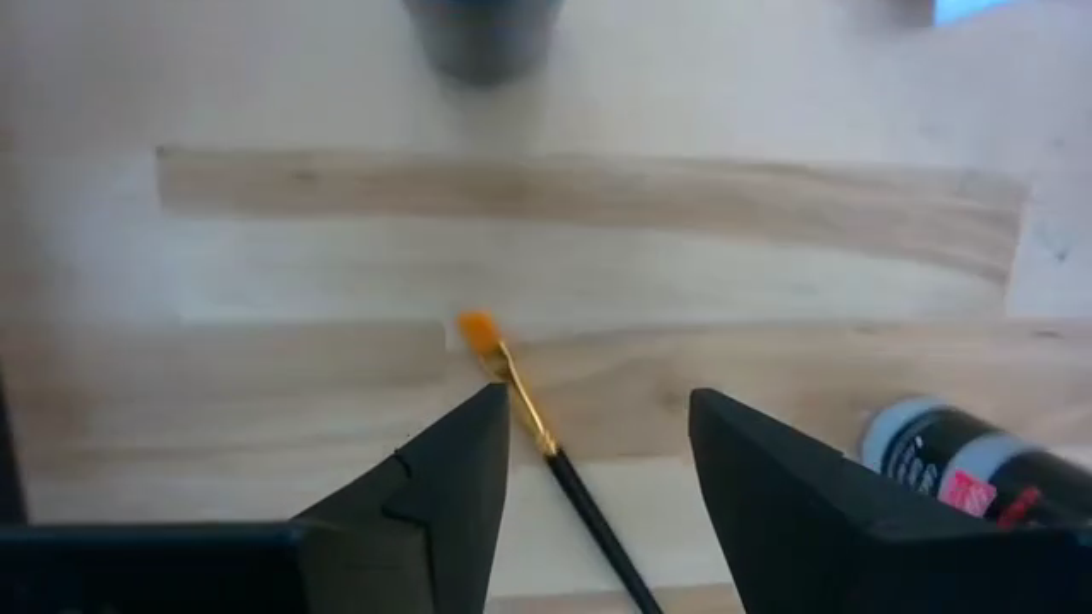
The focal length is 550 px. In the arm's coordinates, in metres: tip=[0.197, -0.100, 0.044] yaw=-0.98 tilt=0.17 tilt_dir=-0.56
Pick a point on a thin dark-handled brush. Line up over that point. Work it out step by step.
Thin dark-handled brush: pixel (533, 418)
Going straight down, the gripper lands at: (561, 336)
Error right in the picture ~ -0.009 m
Error up in the picture ~ -0.024 m
Picture right, in the arm's axes = (cos(yaw), sin(yaw)) = (cos(-0.98), sin(-0.98)) = (0.557, -0.830)
Picture up, in the arm's axes = (-sin(yaw), cos(yaw)) = (0.830, 0.557)
Move = error right * picture right + error up * picture up = -0.009 * (0.557, -0.830) + (-0.024) * (0.830, 0.557) = (-0.025, -0.006) m
Target = tip + move = (0.197, -0.100) + (-0.025, -0.006) = (0.172, -0.106) m
Distance to move = sqrt((-0.025)**2 + (-0.006)**2) = 0.026 m
Lined up to begin with (within 0.02 m)? 0.026 >= 0.02, so no
